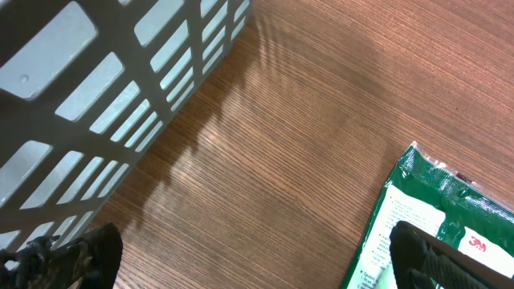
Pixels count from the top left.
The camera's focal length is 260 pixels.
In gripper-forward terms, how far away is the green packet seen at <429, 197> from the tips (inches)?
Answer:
4.6 inches.
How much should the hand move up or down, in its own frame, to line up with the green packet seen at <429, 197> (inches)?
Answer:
2.8 inches down.
